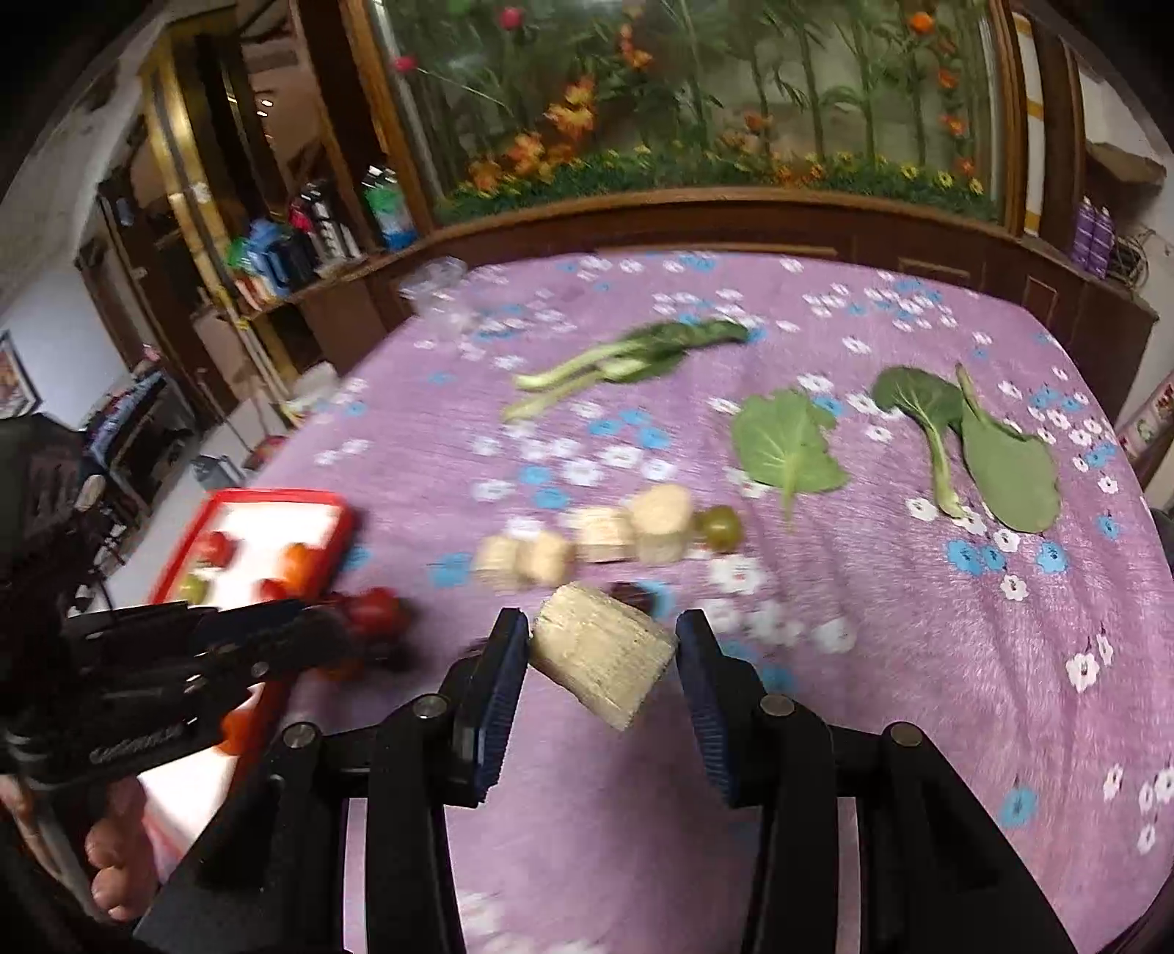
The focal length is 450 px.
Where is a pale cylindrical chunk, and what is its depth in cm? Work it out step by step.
Position in the image: (602, 652)
Endpoints: (569, 691), (626, 604)
Span in pixels = √((626 - 569)² + (691 - 604)²) = 104 px
True span ≈ 2.8 cm
Depth = focal length × true span / span in pixels = 450 × 2.8 / 104 = 12.1 cm
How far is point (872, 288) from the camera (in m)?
0.413
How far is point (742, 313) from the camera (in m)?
0.409
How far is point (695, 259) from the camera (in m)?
0.520
